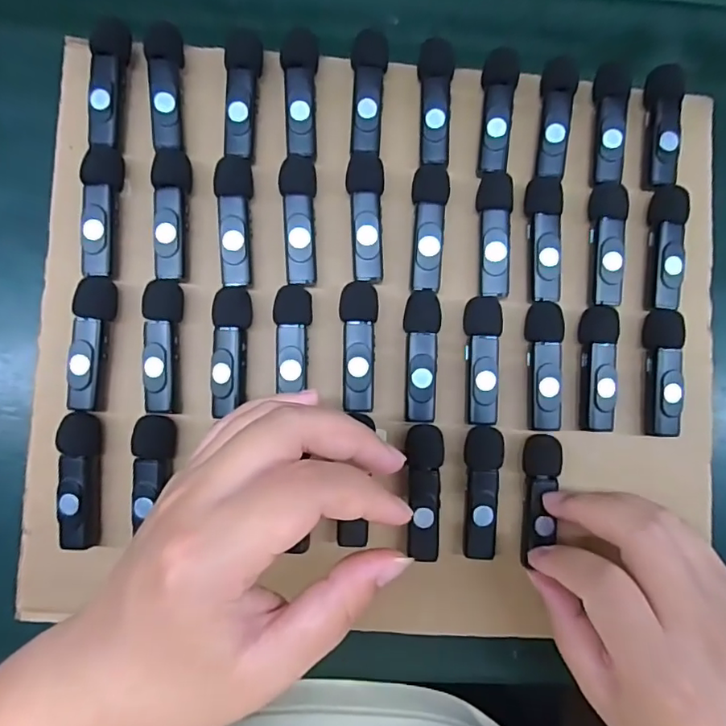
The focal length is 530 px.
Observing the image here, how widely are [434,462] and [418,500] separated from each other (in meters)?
0.020

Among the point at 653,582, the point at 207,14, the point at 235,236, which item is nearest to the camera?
the point at 653,582

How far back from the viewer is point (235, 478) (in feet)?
0.552

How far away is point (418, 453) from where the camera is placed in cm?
26.6

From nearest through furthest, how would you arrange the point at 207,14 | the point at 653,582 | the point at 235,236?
the point at 653,582 → the point at 235,236 → the point at 207,14

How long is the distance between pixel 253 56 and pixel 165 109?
5.2cm

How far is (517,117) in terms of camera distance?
279mm

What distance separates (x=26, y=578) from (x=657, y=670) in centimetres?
28.6

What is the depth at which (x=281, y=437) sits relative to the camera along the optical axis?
0.582 feet

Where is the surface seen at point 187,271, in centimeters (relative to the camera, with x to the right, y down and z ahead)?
(-9.0, -4.7, 27.4)

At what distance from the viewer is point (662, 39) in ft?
1.067

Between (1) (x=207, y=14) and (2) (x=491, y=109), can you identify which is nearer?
(2) (x=491, y=109)

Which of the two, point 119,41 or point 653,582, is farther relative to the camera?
point 119,41

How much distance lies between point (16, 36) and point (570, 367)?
36.2 centimetres

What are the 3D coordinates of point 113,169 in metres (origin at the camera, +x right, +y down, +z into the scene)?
(-0.125, -0.097, 0.266)

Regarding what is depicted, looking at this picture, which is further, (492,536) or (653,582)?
(492,536)

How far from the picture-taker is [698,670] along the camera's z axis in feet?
0.673

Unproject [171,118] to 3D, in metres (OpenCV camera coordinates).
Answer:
(-0.096, -0.123, 0.266)

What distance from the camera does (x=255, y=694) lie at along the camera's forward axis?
16.7 cm

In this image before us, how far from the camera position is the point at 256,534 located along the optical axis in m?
0.155

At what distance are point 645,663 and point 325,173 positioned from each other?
0.265 metres

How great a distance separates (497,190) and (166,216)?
0.549 feet

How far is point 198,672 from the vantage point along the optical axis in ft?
0.519
